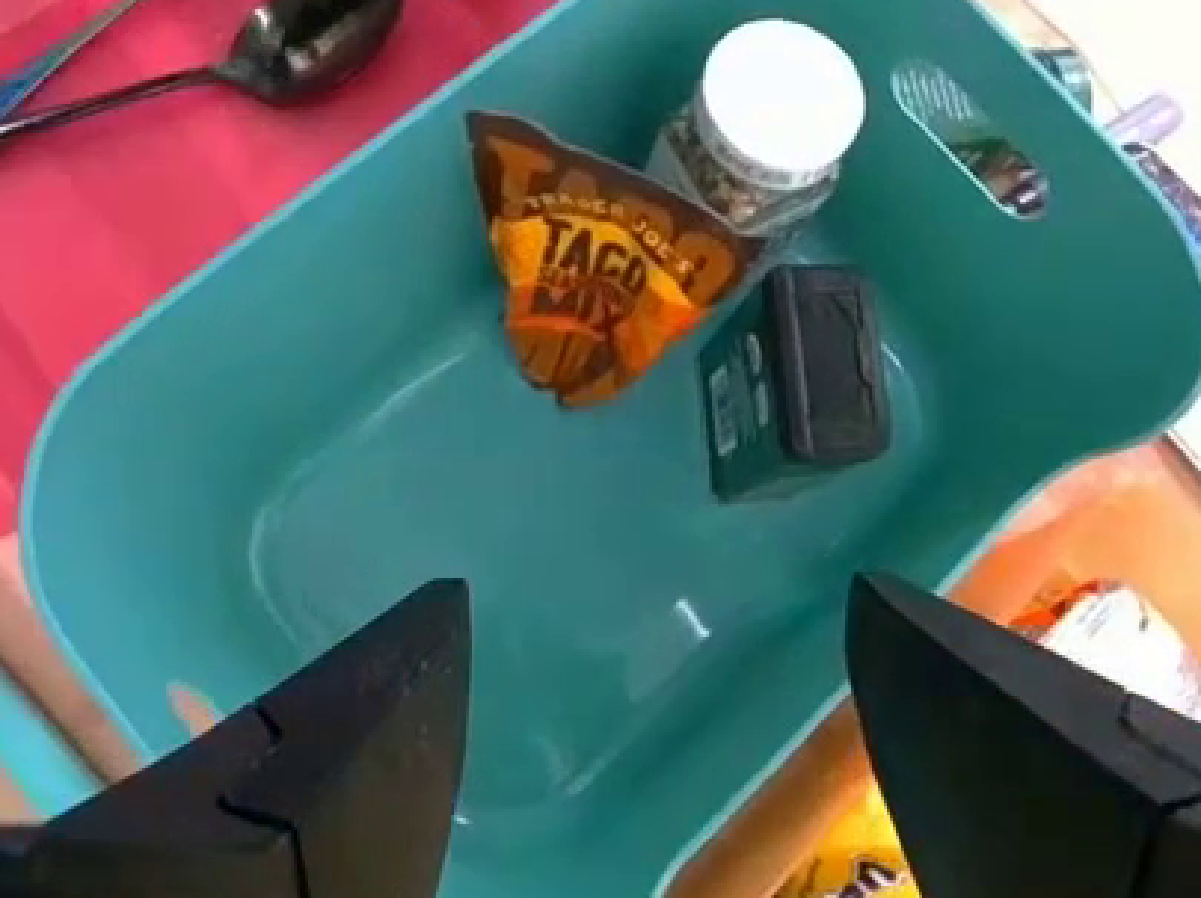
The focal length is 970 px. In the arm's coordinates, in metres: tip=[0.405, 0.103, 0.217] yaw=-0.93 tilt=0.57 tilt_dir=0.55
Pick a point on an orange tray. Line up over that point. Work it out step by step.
Orange tray: at (754, 878)
Spot straight below the gripper: (581, 656)
Offset right in the image: about 0.045 m
Offset up in the image: about -0.060 m
Image right, in the arm's axes = (cos(yaw), sin(yaw)) = (cos(-0.93), sin(-0.93)) = (0.598, -0.802)
Image up, in the arm's axes = (-sin(yaw), cos(yaw)) = (0.802, 0.598)
Move = offset right * image right + offset up * image up = 0.045 * (0.598, -0.802) + (-0.060) * (0.802, 0.598) = (-0.021, -0.072) m
Goal = tip + move = (0.405, 0.103) + (-0.021, -0.072) = (0.384, 0.031) m
Distance to move = sqrt((-0.021)^2 + (-0.072)^2) = 0.075 m
Lined up already (within 0.02 m)? 0.075 >= 0.02, so no
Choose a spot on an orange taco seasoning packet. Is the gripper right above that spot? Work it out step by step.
Orange taco seasoning packet: at (591, 291)
Spot straight below the gripper: (581, 656)
Offset right in the image: about 0.000 m
Offset up in the image: about 0.106 m
Image right, in the arm's axes = (cos(yaw), sin(yaw)) = (cos(-0.93), sin(-0.93)) = (0.598, -0.802)
Image up, in the arm's axes = (-sin(yaw), cos(yaw)) = (0.802, 0.598)
Move = offset right * image right + offset up * image up = 0.000 * (0.598, -0.802) + 0.106 * (0.802, 0.598) = (0.085, 0.063) m
Goal = tip + move = (0.405, 0.103) + (0.085, 0.063) = (0.490, 0.166) m
Distance to move = sqrt(0.085^2 + 0.063^2) = 0.106 m
Lined up (within 0.02 m)? 0.106 >= 0.02, so no
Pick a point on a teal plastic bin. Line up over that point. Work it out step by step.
Teal plastic bin: at (327, 579)
Spot straight below the gripper: (581, 656)
Offset right in the image: about -0.084 m
Offset up in the image: about 0.024 m
Image right, in the arm's axes = (cos(yaw), sin(yaw)) = (cos(-0.93), sin(-0.93)) = (0.598, -0.802)
Image up, in the arm's axes = (-sin(yaw), cos(yaw)) = (0.802, 0.598)
Move = offset right * image right + offset up * image up = -0.084 * (0.598, -0.802) + 0.024 * (0.802, 0.598) = (-0.031, 0.082) m
Goal = tip + move = (0.405, 0.103) + (-0.031, 0.082) = (0.374, 0.185) m
Distance to move = sqrt((-0.031)^2 + 0.082^2) = 0.088 m
Lined up already (within 0.02 m)? 0.088 >= 0.02, so no
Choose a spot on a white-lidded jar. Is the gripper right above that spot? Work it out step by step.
White-lidded jar: at (772, 102)
Spot straight below the gripper: (581, 656)
Offset right in the image: about 0.045 m
Offset up in the image: about 0.144 m
Image right, in the arm's axes = (cos(yaw), sin(yaw)) = (cos(-0.93), sin(-0.93)) = (0.598, -0.802)
Image up, in the arm's axes = (-sin(yaw), cos(yaw)) = (0.802, 0.598)
Move = offset right * image right + offset up * image up = 0.045 * (0.598, -0.802) + 0.144 * (0.802, 0.598) = (0.142, 0.050) m
Goal = tip + move = (0.405, 0.103) + (0.142, 0.050) = (0.547, 0.153) m
Distance to move = sqrt(0.142^2 + 0.050^2) = 0.151 m
Lined up (within 0.02 m)? 0.151 >= 0.02, so no
